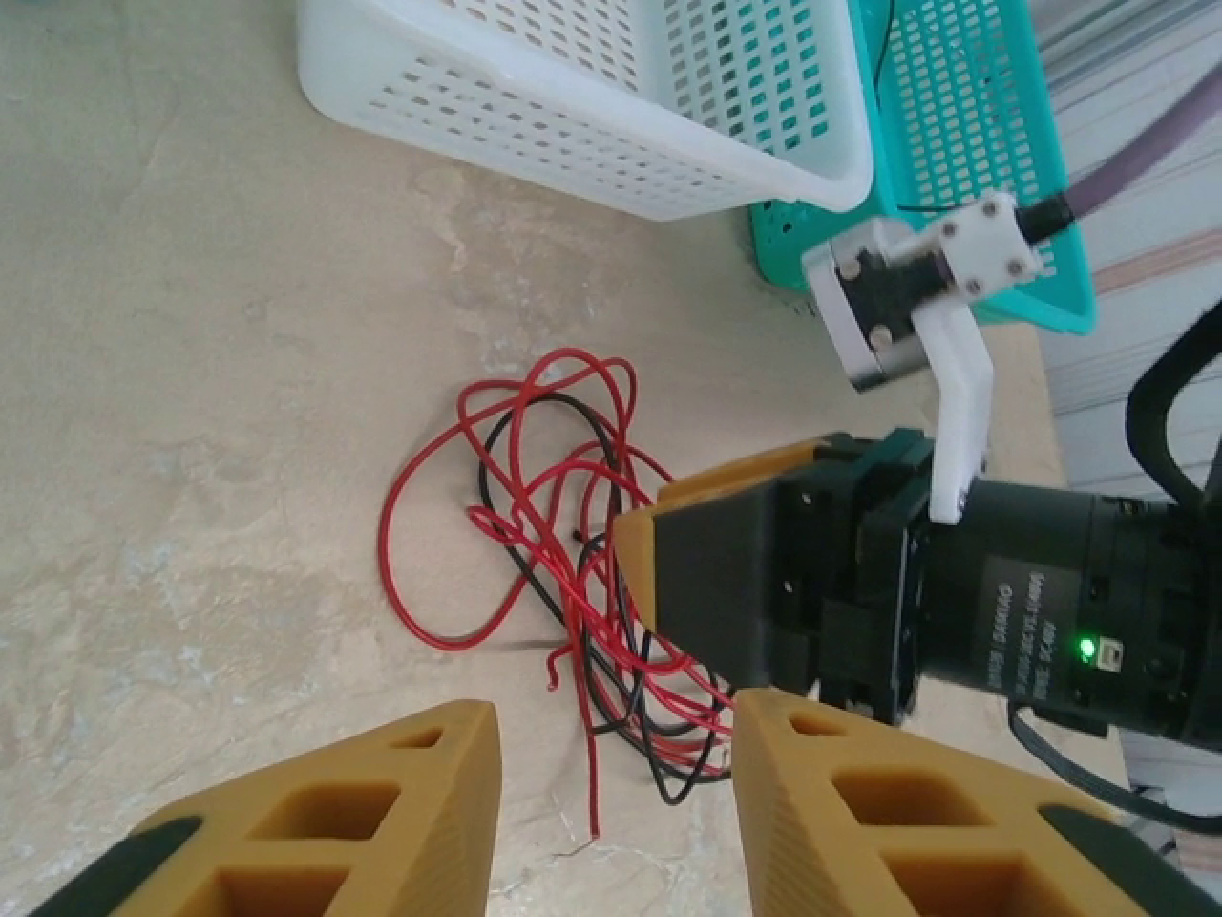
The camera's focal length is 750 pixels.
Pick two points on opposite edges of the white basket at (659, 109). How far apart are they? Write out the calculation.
Physical span: about 24.0 cm
Opposite edges: (319, 109), (863, 109)
Apparent span = 863 - 319 = 544 px
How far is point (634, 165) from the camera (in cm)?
30.5
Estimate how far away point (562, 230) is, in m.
0.36
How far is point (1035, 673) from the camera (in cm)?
17.4
